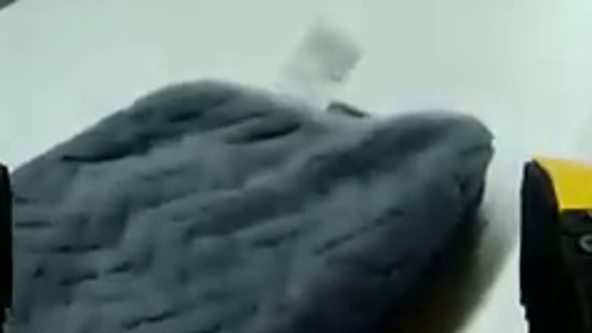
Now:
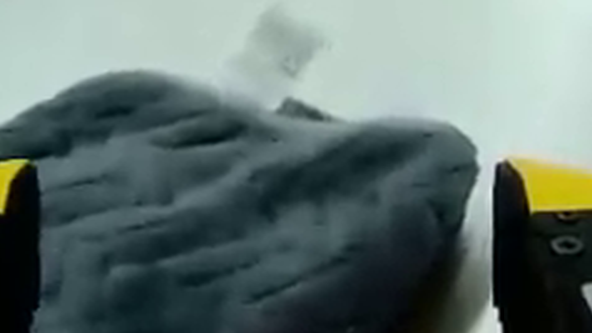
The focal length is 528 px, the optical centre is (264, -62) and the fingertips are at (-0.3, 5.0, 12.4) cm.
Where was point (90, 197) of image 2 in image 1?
[169, 186]
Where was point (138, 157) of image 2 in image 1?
[209, 152]
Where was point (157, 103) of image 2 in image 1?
[223, 107]
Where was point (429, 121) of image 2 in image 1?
[451, 113]
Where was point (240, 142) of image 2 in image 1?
[296, 137]
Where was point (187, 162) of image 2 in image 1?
[252, 154]
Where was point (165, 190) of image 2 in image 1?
[236, 176]
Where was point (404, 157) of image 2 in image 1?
[430, 141]
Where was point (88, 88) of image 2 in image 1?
[163, 95]
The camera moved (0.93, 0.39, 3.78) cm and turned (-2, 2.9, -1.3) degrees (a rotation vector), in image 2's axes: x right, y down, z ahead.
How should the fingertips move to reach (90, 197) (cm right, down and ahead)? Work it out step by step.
Match in image 1: (169, 186)
Lens distortion: too large to triangulate
Estimated depth ≈ 15.2 cm
Right of the camera ≈ -5.7 cm
Down from the camera ≈ 8.5 cm
From the fingertips = (right, down, depth) - fingertips = (-5.7, 8.5, 15.2) - (-0.3, 5.0, 12.4) = (-5.4, 3.5, 2.8) cm
Would closing now pinch that exact spot? no
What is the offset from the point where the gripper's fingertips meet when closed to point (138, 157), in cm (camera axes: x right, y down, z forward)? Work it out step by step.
Match in image 1: (209, 152)
Lens distortion: too large to triangulate
Estimated depth ≈ 16.9 cm
Right of the camera ≈ -4.4 cm
Down from the camera ≈ 7.6 cm
From the fingertips = (right, down, depth) - fingertips = (-4.4, 7.6, 16.9) - (-0.3, 5.0, 12.4) = (-4.1, 2.6, 4.5) cm
Would closing now pinch that exact spot? no
